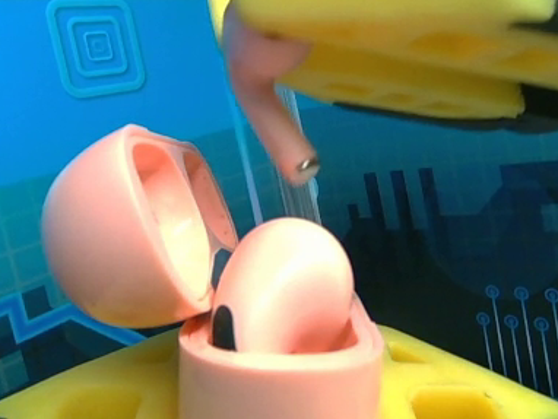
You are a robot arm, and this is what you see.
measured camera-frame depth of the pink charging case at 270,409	2.0 in
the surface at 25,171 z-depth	23.1 in
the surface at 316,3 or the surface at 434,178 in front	the surface at 316,3
